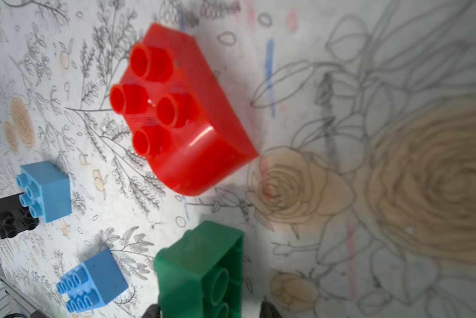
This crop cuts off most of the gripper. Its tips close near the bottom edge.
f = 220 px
Tell me whether the hand should shift up or down, as the wrist camera sees it, to point at the dark green brick seen at (202, 293). Reply in plain English. Answer: In the picture, up.
Camera-to-dark green brick seen at (202, 293) range? A rough figure will do. Reply in plain English. Answer: Estimated at 3 inches.
